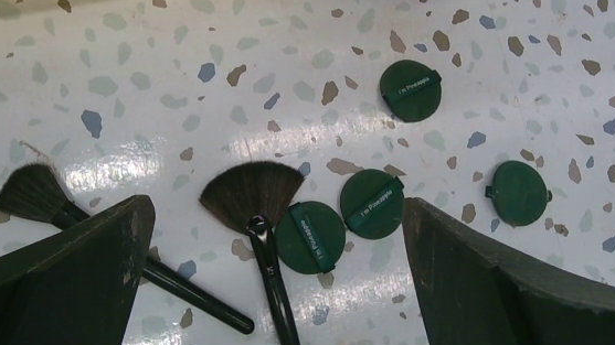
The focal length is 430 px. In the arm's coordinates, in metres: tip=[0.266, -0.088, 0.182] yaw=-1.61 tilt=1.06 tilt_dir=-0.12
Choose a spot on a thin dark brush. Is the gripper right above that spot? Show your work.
Thin dark brush: pixel (32, 194)
Spot straight below the gripper: (252, 216)
Gap right in the image ~ -0.143 m
Gap up in the image ~ 0.012 m
Image right, in the arm's axes = (cos(yaw), sin(yaw)) = (cos(-1.61), sin(-1.61)) = (-0.039, -0.999)
Image up, in the arm's axes = (-sin(yaw), cos(yaw)) = (0.999, -0.039)
Move = gap right * image right + gap up * image up = -0.143 * (-0.039, -0.999) + 0.012 * (0.999, -0.039) = (0.018, 0.142) m
New position = tip + move = (0.266, -0.088) + (0.018, 0.142) = (0.284, 0.054) m
Length of the move = sqrt(0.018**2 + 0.142**2) = 0.143 m
Lined up (within 0.02 m)? 0.143 >= 0.02, so no
